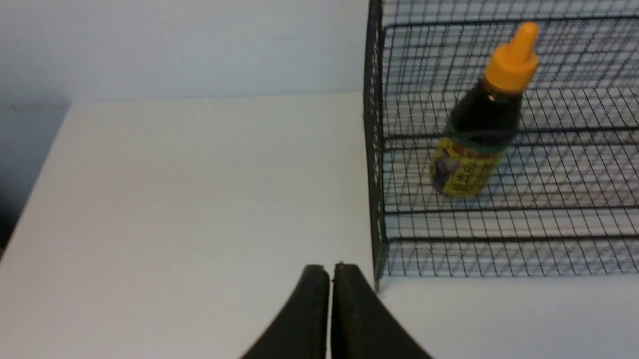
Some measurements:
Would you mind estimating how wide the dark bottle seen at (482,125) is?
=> 4.5cm
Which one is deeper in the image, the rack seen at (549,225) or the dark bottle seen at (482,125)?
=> the rack
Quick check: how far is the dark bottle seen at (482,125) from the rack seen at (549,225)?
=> 17.2cm
